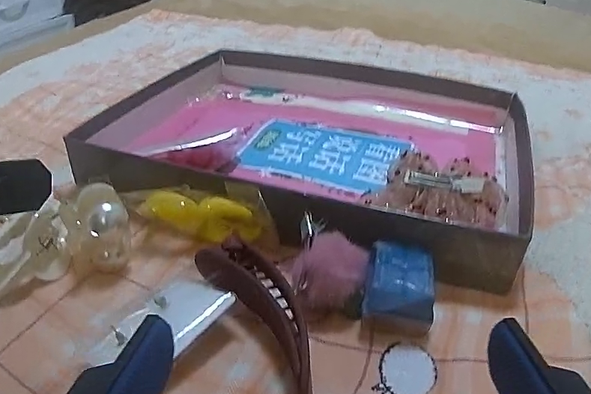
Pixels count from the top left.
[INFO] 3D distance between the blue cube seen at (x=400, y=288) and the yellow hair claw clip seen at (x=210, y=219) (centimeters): 10.2
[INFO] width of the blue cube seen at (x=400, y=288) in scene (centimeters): 3.0
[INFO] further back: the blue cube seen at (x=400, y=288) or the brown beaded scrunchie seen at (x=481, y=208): brown beaded scrunchie
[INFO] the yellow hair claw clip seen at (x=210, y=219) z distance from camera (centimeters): 23.2
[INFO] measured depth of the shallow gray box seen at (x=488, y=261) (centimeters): 22.4
